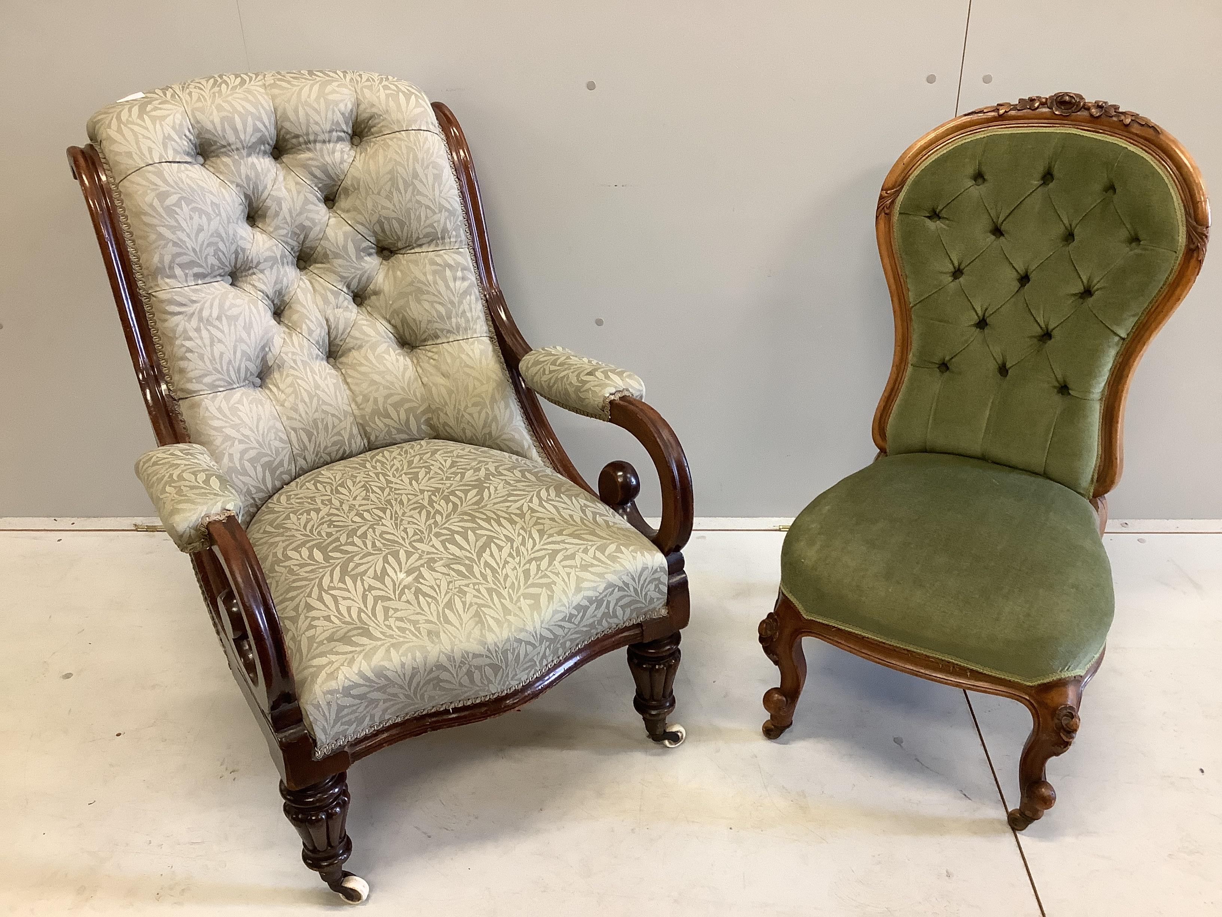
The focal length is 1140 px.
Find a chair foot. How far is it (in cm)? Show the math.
Position in the image: (786, 660)
Opposite edges: (778, 737), (783, 593)
Size in pixels = √((783 - 778)² + (737 - 593)²) = 144 px
Actual size ≈ 21.8 cm
Distance = focal length × actual size / size in pixels = 1140 × 21.8 / 144 = 172.6 cm
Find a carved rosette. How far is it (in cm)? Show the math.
Position in the image: (1068, 108)
Opposite edges: (968, 112), (1156, 125)
Size in pixels = √((1156 - 968)² + (125 - 112)²) = 188 px
Actual size ≈ 27.8 cm
Distance = focal length × actual size / size in pixels = 1140 × 27.8 / 188 = 168.6 cm
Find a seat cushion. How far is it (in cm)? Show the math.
Position in the image: (443, 580)
Opposite edges: (277, 602), (655, 550)
Size in pixels = √((655 - 277)² + (602 - 550)²) = 382 px
Actual size ≈ 51.4 cm
Distance = focal length × actual size / size in pixels = 1140 × 51.4 / 382 = 153.4 cm
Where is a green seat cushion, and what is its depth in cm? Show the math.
Position in the image: (957, 565)
Opposite edges: (791, 528), (1111, 599)
Size in pixels = √((1111 - 791)² + (599 - 528)²) = 328 px
Actual size ≈ 45.3 cm
Distance = focal length × actual size / size in pixels = 1140 × 45.3 / 328 = 157.4 cm
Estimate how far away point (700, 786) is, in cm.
171.9
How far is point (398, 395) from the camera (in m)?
1.84
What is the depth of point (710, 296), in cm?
210.5
